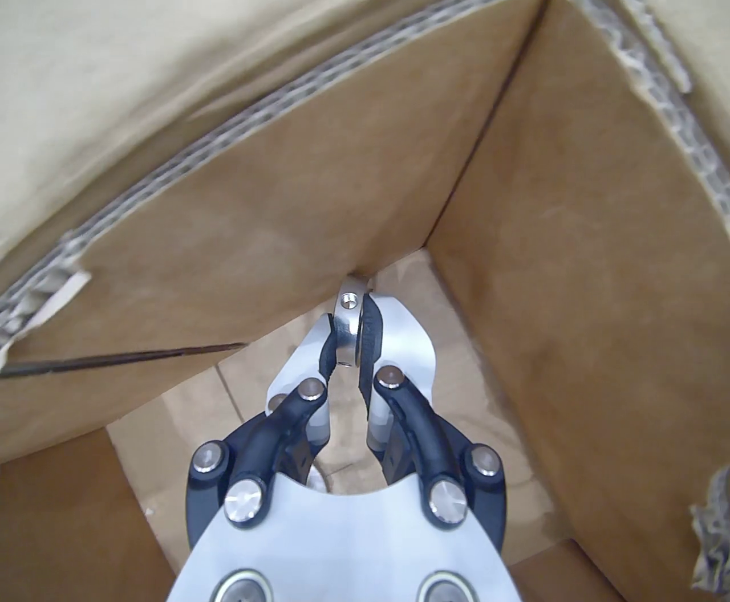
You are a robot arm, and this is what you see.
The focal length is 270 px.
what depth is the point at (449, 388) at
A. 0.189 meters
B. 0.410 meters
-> A
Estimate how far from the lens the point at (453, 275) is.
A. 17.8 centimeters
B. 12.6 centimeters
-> A
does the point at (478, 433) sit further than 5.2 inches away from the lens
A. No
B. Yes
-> B
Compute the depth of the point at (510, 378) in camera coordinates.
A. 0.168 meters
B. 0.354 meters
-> A
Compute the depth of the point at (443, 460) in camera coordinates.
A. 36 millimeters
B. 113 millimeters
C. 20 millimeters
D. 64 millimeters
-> D
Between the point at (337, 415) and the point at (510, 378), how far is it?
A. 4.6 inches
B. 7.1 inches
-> A
